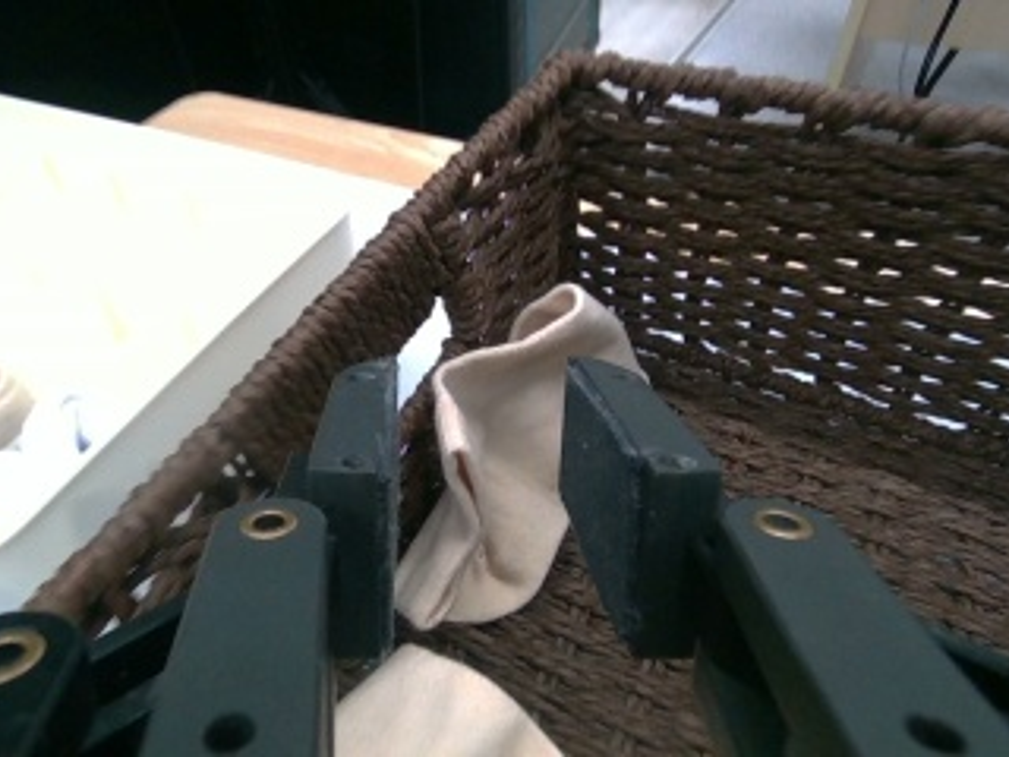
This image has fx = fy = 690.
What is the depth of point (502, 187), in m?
0.205
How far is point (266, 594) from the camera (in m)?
0.061
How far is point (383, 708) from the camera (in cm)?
17.6
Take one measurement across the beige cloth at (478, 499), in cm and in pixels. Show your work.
Real size ≈ 10.3 cm
Opposite edges: (417, 622), (582, 292)
Size in the image = √((582 - 417)² + (622 - 292)²) = 369 px
